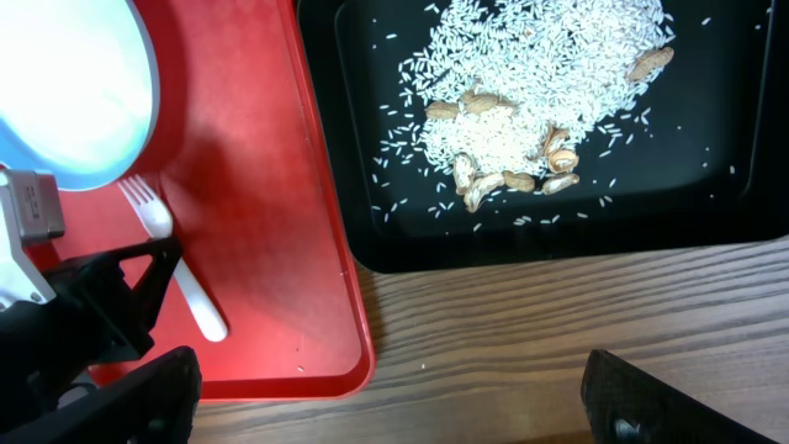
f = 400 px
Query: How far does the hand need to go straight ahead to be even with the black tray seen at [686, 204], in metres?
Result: 0.171
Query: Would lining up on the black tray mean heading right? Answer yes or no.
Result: yes
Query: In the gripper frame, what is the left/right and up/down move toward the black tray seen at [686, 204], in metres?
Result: right: 0.193; down: 0.027
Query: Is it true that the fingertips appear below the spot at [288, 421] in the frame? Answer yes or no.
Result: no
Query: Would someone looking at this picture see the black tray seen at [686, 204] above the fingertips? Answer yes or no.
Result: yes
